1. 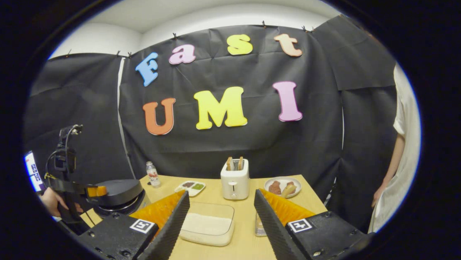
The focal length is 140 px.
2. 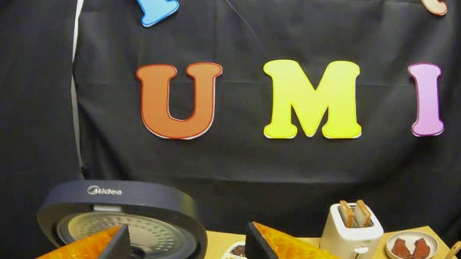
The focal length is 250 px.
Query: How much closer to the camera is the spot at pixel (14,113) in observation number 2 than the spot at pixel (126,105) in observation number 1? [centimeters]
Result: 23.1cm
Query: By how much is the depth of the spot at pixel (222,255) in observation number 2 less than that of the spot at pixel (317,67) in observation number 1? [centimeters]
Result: 16.3cm
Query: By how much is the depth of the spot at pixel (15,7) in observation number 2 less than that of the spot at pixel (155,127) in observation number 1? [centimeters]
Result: 38.9cm
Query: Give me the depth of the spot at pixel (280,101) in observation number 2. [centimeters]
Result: 80.5cm
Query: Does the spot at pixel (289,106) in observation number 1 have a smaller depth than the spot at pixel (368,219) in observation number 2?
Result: no
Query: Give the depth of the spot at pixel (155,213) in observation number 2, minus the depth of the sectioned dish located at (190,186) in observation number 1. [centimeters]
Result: -45.7cm
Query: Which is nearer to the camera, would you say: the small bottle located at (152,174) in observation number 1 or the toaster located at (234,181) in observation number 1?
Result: the toaster
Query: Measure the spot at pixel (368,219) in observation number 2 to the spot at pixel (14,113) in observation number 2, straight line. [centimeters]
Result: 111.9cm
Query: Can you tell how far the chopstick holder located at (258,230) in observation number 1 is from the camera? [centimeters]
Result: 29.1cm
